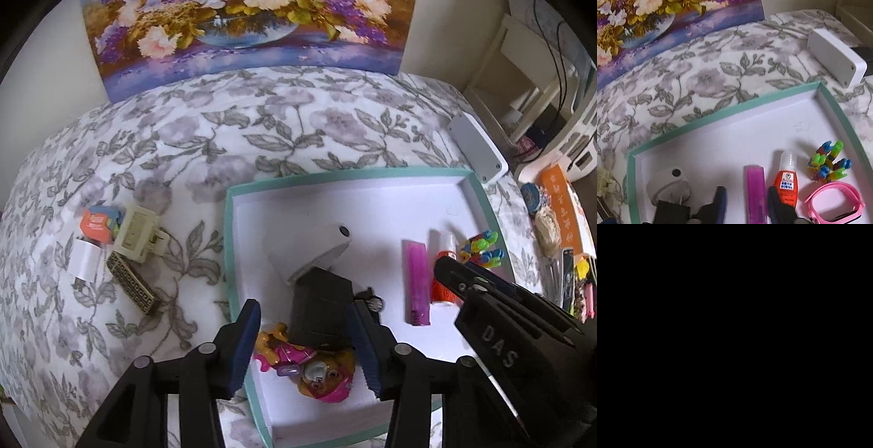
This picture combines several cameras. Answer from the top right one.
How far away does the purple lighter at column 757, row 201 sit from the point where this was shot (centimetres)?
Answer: roughly 15.7 centimetres
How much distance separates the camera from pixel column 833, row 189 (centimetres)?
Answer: roughly 15.1 centimetres
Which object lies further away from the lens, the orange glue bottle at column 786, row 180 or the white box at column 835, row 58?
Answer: the white box
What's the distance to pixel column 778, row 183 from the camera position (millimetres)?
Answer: roughly 154 millimetres
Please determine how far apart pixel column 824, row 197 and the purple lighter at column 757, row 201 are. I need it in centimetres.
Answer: roughly 7.6 centimetres
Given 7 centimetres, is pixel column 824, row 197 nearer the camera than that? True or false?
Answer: false
